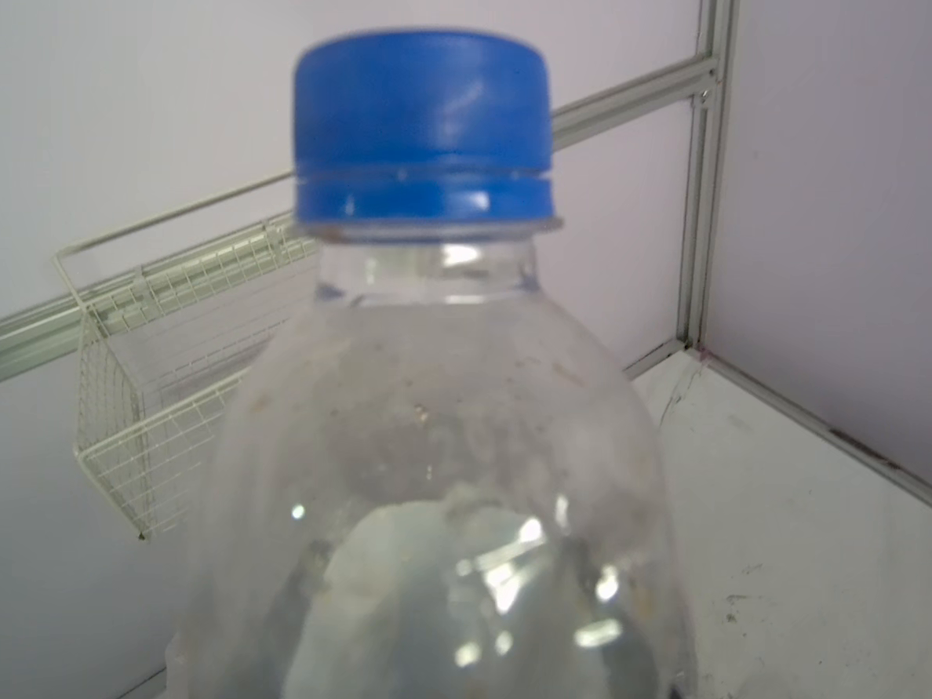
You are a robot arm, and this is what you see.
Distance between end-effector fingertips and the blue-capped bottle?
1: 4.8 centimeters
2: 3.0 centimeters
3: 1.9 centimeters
1
